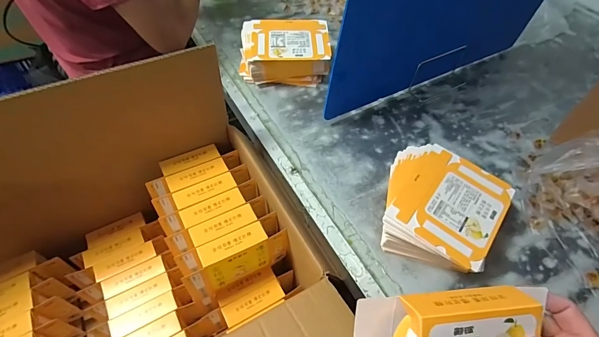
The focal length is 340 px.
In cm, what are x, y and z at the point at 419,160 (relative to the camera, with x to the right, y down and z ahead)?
(19.1, -1.2, 53.9)

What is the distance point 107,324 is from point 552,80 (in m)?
1.088

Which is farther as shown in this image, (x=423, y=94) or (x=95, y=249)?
(x=423, y=94)

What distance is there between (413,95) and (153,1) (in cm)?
57.2

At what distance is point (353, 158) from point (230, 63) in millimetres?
394

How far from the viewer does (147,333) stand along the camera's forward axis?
541 millimetres

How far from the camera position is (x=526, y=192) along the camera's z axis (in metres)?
0.590

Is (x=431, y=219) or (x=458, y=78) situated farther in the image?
(x=458, y=78)

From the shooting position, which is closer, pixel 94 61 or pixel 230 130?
pixel 230 130

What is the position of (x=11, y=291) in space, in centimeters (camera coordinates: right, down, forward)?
(-47.4, 20.2, 55.5)

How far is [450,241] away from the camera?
1.512 ft

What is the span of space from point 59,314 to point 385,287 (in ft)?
1.843

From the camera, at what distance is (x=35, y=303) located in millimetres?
559

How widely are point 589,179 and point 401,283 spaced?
1.249 ft

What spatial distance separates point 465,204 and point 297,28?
51.8 cm

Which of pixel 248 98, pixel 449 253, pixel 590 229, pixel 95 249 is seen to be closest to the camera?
pixel 449 253

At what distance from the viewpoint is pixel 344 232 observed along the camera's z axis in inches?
21.28

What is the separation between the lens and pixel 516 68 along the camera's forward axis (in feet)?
2.810

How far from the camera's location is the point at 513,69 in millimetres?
853

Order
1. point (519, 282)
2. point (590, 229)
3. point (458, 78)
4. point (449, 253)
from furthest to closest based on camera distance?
point (458, 78) → point (590, 229) → point (519, 282) → point (449, 253)

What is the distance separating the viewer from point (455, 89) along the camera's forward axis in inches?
31.29

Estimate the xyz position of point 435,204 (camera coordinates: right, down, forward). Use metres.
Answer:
(0.199, 0.052, 0.494)

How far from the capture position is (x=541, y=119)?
0.733 m
